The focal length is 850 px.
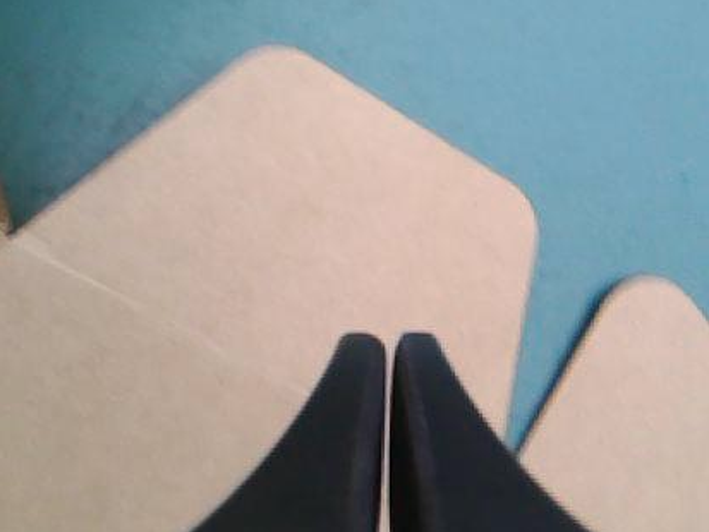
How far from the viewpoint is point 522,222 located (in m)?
0.31

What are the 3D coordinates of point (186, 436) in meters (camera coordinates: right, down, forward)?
(-0.054, 0.054, 0.282)

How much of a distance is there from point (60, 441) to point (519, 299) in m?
0.16

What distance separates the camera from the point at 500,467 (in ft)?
0.28

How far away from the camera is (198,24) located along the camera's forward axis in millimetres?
284

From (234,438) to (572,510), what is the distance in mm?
122

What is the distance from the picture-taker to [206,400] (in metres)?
0.28

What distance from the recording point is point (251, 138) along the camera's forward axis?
0.944 feet

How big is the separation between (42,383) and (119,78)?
10.0cm

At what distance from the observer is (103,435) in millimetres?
276

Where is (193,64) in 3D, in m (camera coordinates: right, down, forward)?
(-0.055, -0.068, 0.284)

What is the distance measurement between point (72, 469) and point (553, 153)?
0.639 feet

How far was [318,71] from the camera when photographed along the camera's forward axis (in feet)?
0.96

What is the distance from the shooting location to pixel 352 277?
29.5cm

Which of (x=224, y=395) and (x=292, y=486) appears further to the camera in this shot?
(x=224, y=395)

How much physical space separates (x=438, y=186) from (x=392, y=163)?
0.02 meters

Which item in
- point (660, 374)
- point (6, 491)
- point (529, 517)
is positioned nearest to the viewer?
point (529, 517)

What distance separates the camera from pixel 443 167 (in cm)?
30.3

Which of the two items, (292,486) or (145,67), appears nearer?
(292,486)

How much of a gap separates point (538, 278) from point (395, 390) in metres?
0.21

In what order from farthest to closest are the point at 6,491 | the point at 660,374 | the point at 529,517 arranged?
1. the point at 660,374
2. the point at 6,491
3. the point at 529,517

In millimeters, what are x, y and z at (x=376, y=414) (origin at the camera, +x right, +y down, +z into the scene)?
(3, 16, 98)
